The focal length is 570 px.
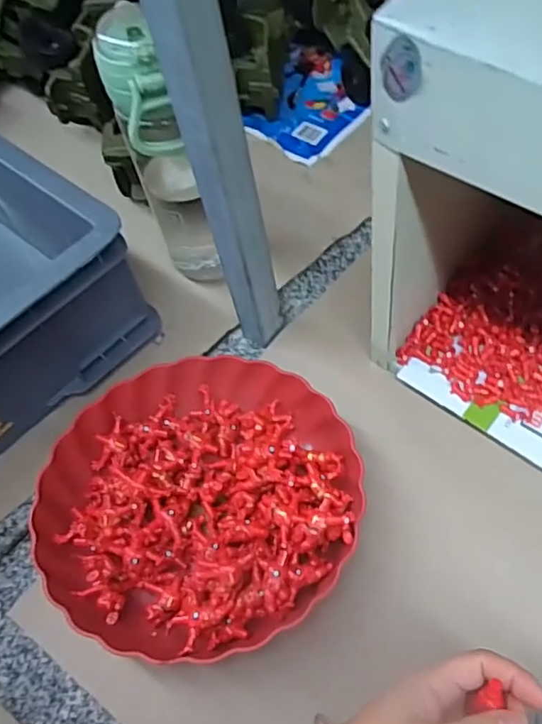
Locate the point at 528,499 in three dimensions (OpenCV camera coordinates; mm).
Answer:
(211, 114, 427)

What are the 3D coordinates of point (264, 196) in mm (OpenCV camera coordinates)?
(0, -175, 715)

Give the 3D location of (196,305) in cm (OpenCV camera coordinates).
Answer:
(-7.1, -4.7, 63.3)

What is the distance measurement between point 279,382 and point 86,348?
0.594 ft

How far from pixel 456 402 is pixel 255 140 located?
0.416 m

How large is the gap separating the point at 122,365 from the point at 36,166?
0.564ft

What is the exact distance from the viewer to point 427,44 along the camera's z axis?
306 millimetres

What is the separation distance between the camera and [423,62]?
0.314 m

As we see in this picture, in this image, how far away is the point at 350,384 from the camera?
51.9 cm

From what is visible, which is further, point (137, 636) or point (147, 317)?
point (147, 317)

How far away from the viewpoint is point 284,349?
0.565 m

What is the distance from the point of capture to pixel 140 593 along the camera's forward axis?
440 mm

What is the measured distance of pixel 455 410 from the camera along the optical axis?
1.581 feet

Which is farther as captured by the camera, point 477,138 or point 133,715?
point 133,715

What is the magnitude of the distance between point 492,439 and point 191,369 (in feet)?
0.872

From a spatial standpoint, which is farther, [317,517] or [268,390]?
[268,390]

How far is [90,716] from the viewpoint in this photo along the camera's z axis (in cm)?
39.4

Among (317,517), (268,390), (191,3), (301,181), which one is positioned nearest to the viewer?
(191,3)

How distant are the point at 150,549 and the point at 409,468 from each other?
0.214m

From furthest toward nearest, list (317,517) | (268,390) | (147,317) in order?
(147,317), (268,390), (317,517)

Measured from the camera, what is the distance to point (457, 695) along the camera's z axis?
0.266 meters

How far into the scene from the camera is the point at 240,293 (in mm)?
528

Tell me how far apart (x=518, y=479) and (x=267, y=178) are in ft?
1.498
